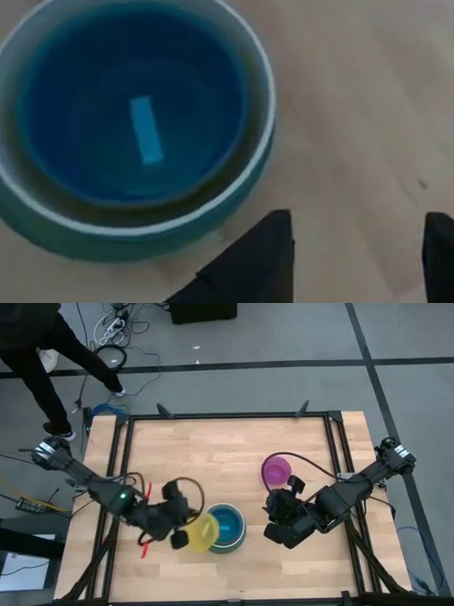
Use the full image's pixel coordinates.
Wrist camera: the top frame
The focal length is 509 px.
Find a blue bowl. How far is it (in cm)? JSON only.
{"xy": [133, 101], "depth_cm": 31.1}
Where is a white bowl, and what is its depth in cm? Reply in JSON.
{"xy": [253, 69], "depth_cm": 28.8}
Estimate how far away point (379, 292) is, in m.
0.338
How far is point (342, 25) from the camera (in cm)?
41.3
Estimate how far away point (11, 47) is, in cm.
27.0
